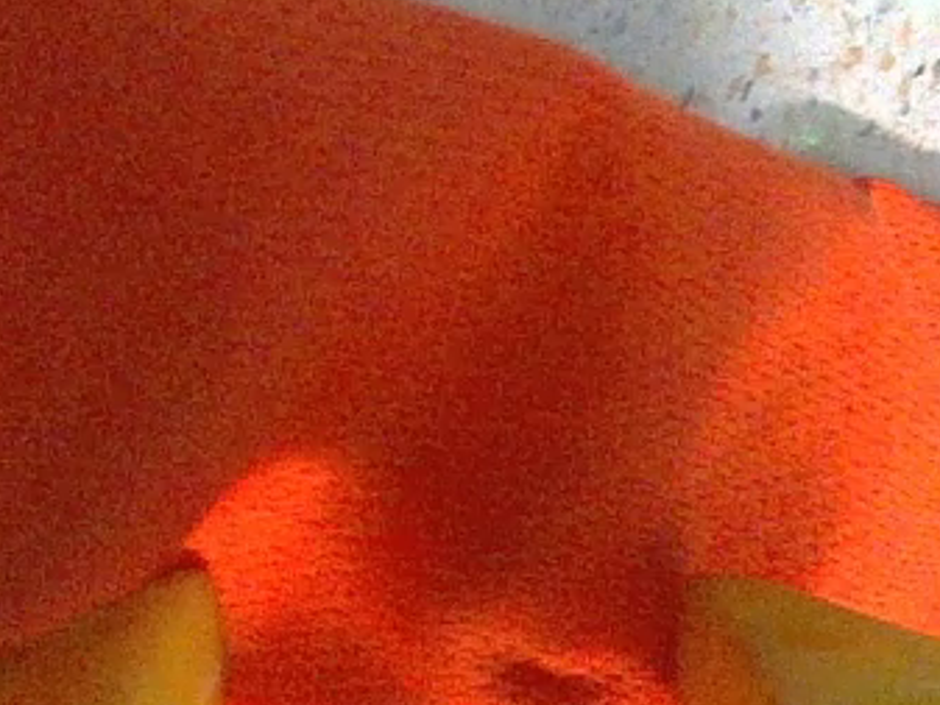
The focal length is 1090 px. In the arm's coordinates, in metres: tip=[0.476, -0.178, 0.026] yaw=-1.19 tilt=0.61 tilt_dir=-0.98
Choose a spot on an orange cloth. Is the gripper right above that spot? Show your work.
Orange cloth: at (15, 235)
Where the gripper would land: (433, 623)
Offset right in the picture: about -0.028 m
Offset up in the picture: about 0.040 m
Picture right, in the arm's axes = (cos(yaw), sin(yaw)) = (cos(-1.19), sin(-1.19)) = (0.372, -0.928)
Picture up, in the arm's axes = (-sin(yaw), cos(yaw)) = (0.928, 0.372)
Move = offset right * picture right + offset up * picture up = -0.028 * (0.372, -0.928) + 0.040 * (0.928, 0.372) = (0.027, 0.041) m
Target = tip + move = (0.476, -0.178) + (0.027, 0.041) = (0.503, -0.137) m
Distance to move = sqrt(0.027^2 + 0.041^2) = 0.049 m
Lined up (within 0.02 m)? 0.049 >= 0.02, so no
